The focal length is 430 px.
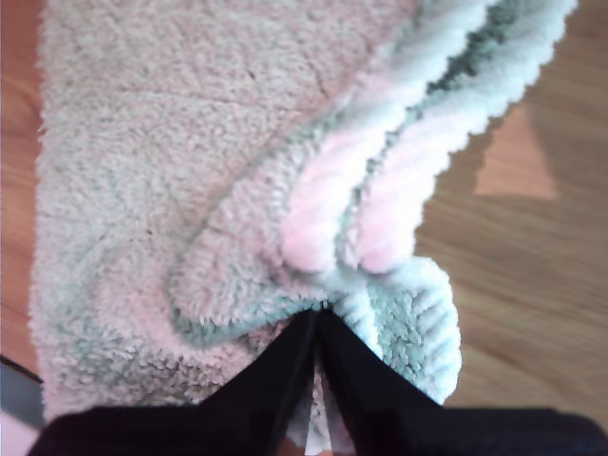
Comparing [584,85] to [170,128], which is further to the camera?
[170,128]

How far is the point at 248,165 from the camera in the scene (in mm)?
127

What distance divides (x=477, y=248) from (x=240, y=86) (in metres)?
0.080

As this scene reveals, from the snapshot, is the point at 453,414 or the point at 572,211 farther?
the point at 572,211

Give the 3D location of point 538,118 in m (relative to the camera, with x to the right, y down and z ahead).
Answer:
(0.054, -0.027, 0.103)

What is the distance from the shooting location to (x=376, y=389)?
0.275 ft

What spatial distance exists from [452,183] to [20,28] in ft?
0.496

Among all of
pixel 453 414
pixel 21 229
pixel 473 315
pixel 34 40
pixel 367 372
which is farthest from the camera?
pixel 21 229

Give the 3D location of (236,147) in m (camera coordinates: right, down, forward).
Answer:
(-0.022, -0.025, 0.127)

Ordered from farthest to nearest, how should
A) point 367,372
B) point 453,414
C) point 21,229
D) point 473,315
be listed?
point 21,229 > point 473,315 > point 367,372 > point 453,414

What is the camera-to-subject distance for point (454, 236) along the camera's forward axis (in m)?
0.116

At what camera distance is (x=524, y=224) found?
109mm

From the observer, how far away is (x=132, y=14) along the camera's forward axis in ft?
0.427

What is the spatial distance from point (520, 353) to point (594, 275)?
2.8 centimetres

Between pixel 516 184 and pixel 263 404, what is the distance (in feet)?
0.261

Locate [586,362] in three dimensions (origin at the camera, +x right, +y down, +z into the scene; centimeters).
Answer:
(7.2, 3.4, 11.2)

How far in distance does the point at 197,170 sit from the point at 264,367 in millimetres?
66

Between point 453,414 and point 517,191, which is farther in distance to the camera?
point 517,191

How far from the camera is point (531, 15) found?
98mm

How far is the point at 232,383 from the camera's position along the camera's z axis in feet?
0.283

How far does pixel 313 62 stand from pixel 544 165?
0.065 m

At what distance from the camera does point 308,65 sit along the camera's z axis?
4.69 inches

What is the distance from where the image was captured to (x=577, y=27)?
0.097 metres
